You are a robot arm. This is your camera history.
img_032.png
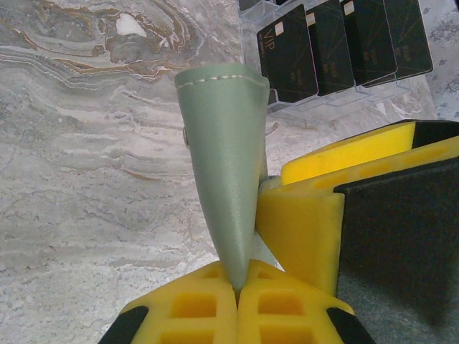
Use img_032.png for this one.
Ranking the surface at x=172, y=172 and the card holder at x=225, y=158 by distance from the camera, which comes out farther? the surface at x=172, y=172
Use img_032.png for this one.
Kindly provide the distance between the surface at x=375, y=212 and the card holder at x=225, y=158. 3.6cm
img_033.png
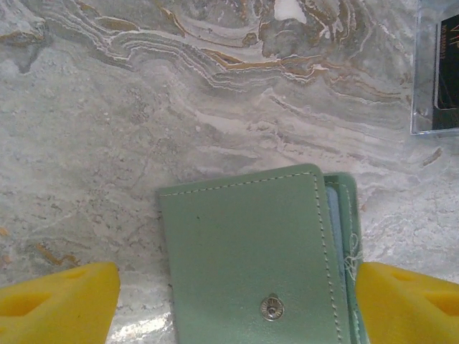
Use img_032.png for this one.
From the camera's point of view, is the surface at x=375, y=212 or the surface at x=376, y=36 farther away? the surface at x=376, y=36
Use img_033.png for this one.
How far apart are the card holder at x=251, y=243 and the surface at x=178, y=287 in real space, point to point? 4.0cm
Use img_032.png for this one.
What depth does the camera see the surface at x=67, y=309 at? 15.5cm
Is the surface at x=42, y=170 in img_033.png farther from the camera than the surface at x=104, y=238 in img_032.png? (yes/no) no
